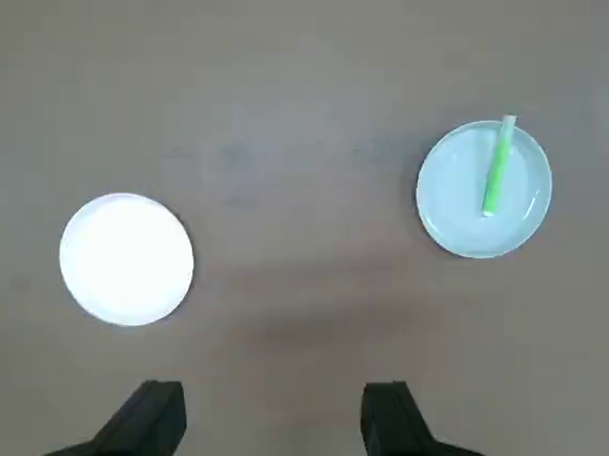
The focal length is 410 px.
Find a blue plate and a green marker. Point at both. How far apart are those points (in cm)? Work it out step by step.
Blue plate: at (454, 209), depth ~ 57.0 cm
Green marker: at (498, 168), depth ~ 55.0 cm
Gap across the image ~ 7.5 cm
Depth gap = 57.0 - 55.0 = 2.0 cm
Distance = sqrt(gap across the image**2 + depth gap**2) = sqrt(7.5**2 + 2.0**2) = 7.8 cm
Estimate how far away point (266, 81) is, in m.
0.548
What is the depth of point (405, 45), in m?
0.544
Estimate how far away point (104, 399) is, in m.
0.608
